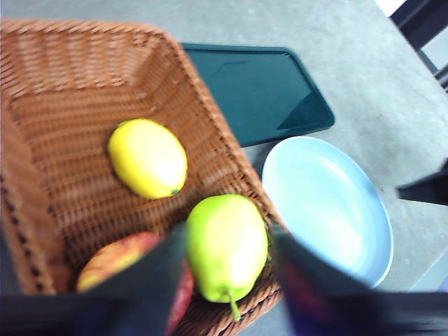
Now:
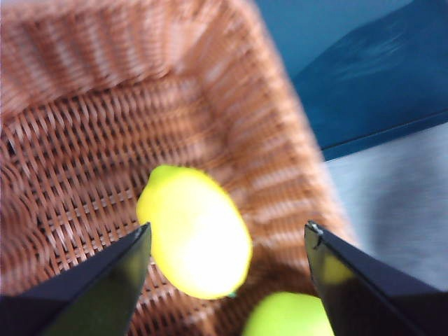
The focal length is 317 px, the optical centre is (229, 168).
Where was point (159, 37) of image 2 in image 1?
[119, 54]
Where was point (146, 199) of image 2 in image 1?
[118, 137]
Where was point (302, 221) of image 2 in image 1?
[221, 160]
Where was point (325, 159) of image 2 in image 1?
hidden
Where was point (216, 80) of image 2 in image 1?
[158, 85]
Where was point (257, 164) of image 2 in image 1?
[189, 133]
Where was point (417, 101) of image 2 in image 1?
[290, 114]
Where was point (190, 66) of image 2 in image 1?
[139, 78]
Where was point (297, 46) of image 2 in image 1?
[209, 77]
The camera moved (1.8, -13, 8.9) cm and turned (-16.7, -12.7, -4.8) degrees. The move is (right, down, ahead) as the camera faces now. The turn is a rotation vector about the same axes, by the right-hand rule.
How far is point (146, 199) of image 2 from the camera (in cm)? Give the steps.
Same point in image 1: (118, 137)
Lens distortion: small
With the camera's turn undone = (118, 137) rotated by (16.7, 12.7, 4.8) degrees = (194, 35)
Parallax in y = 35 - 199 = -164 px
Pixels from centre = 35 - 168 = -133 px
Depth = (focal length * move down - pixels from centre * move ahead) / parallax = (317 * (-13) - (-133) * 8.9) / (-164) = (-4121 - (-1183.7)) / (-164) = -2937.3 / (-164) = 17.9 cm
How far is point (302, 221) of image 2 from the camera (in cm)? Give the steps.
Same point in image 1: (221, 160)
Lens distortion: small
With the camera's turn undone = (221, 160) rotated by (16.7, 12.7, 4.8) degrees = (299, 65)
Parallax in y = 65 - 221 = -156 px
Pixels from centre = 65 - 168 = -103 px
Depth = (focal length * move down - pixels from centre * move ahead) / parallax = (317 * (-13) - (-103) * 8.9) / (-156) = (-4121 - (-916.7)) / (-156) = -3204.3 / (-156) = 20.5 cm
